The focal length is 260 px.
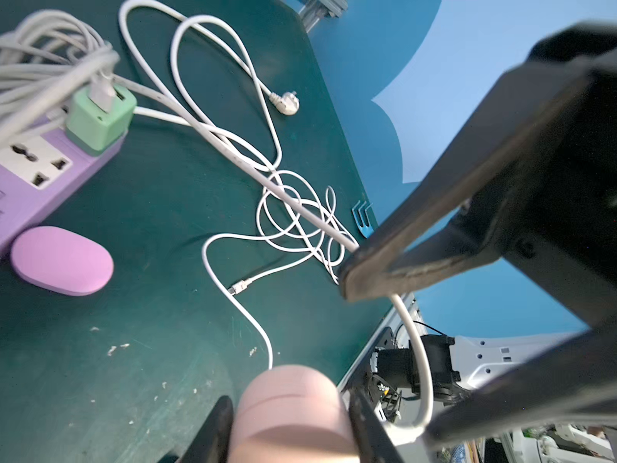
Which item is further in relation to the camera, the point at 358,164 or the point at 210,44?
the point at 358,164

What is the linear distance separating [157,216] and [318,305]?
263mm

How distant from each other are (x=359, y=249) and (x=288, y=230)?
306 mm

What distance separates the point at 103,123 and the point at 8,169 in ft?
0.214

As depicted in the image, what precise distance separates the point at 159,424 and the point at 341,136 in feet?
2.023

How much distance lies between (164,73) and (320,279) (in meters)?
0.340

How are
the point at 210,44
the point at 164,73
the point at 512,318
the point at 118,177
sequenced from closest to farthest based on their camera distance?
1. the point at 118,177
2. the point at 164,73
3. the point at 210,44
4. the point at 512,318

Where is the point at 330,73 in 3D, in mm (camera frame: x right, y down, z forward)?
(51, -371, 696)

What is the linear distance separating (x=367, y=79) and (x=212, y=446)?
73.1 cm

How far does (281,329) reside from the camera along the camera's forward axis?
33.7 cm

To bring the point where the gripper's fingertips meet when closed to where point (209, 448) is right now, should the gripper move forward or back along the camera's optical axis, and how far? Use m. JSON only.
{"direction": "back", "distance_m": 0.028}

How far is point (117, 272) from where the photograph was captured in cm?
21.3

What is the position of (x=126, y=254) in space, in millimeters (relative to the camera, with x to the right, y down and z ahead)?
(-166, 20, 222)

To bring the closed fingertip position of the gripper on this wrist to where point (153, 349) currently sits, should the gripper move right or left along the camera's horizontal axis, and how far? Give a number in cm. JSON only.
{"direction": "left", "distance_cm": 13.2}

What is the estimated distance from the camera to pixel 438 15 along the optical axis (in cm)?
57.8

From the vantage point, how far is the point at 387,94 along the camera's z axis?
648 mm

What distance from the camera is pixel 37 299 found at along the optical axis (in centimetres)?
16.9

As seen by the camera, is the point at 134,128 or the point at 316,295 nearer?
the point at 134,128

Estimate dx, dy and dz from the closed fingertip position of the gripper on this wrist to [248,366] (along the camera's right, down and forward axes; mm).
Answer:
(-62, 88, 193)

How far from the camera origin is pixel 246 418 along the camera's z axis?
7.2cm

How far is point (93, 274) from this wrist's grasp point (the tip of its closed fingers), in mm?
182

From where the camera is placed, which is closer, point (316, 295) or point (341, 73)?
point (316, 295)

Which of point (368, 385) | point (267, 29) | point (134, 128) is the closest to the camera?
point (134, 128)

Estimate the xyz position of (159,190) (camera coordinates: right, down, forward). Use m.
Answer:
(-0.157, -0.039, 0.264)

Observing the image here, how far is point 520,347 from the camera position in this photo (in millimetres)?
366

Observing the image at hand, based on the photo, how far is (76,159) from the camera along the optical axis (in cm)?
19.2

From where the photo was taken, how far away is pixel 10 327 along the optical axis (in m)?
0.155
